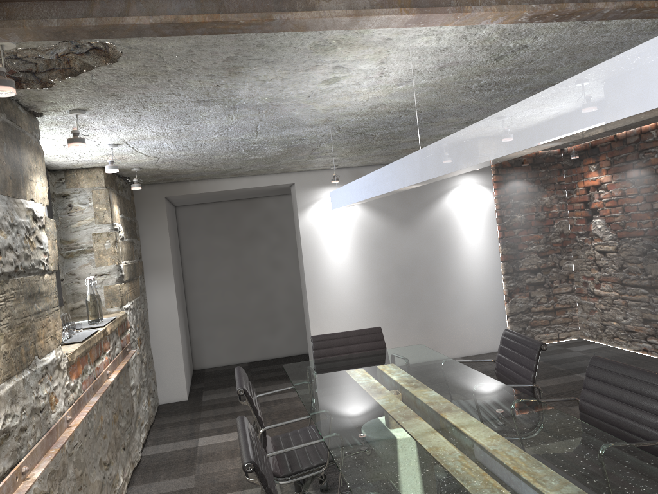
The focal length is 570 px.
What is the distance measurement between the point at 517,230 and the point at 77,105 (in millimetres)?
4550

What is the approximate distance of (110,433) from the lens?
334 centimetres

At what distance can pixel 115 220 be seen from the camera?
14.2 ft

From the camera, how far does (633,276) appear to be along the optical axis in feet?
14.0

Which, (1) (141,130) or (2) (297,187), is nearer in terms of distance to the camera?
(1) (141,130)

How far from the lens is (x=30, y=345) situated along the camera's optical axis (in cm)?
215

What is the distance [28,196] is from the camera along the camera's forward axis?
2329 millimetres

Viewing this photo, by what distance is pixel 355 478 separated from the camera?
1791 mm

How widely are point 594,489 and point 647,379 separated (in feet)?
2.50

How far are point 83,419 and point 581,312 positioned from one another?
404 centimetres

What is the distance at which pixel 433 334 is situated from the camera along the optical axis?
612 cm

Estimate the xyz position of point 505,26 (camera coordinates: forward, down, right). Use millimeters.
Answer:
(2039, -787, 631)

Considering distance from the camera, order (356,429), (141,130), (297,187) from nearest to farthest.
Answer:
(356,429) < (141,130) < (297,187)

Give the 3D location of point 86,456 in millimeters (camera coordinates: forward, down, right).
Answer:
(2753, 1010, -1172)

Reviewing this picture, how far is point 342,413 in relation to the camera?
2448 mm

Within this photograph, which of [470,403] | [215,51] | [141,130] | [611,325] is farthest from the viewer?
[611,325]

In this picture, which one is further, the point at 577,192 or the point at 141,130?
the point at 577,192

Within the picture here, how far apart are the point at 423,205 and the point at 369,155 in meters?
1.16

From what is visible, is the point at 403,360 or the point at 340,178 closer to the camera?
the point at 403,360

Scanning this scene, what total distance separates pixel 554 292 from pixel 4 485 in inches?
187

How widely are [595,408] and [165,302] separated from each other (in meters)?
4.21

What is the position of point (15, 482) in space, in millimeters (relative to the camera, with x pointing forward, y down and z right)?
(1782, 734, -980)

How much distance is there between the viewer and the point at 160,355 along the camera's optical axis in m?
5.57
